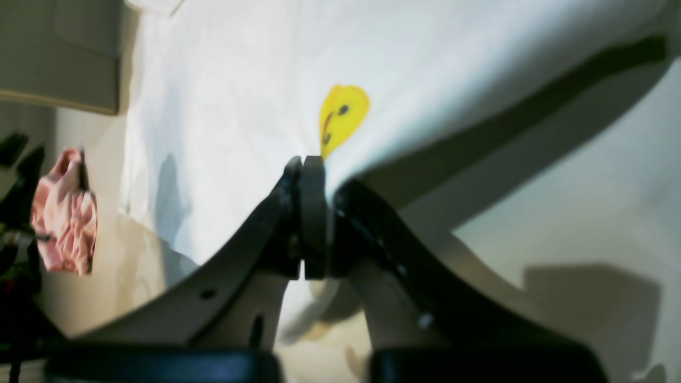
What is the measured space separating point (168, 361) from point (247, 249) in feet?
0.117

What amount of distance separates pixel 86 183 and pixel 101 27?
274 millimetres

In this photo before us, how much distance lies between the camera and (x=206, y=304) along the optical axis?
55 mm

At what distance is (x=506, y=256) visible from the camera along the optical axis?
115mm

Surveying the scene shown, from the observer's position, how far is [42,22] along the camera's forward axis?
42.9 centimetres

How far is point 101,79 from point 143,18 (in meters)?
0.173

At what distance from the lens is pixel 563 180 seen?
10.4 cm

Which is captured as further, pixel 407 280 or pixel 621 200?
pixel 621 200

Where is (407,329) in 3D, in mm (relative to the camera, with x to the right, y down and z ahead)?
(14, 29, 61)

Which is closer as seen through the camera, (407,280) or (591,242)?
(407,280)

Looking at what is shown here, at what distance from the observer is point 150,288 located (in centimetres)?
33.5

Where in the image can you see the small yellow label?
(342, 112)

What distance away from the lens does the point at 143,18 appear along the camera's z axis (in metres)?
0.380

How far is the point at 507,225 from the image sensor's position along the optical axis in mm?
115

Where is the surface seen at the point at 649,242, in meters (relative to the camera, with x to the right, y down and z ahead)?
(0.095, 0.016, 0.089)

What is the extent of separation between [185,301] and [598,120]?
0.133 meters

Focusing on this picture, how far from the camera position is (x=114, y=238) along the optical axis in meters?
0.421

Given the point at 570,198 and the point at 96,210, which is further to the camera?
the point at 96,210
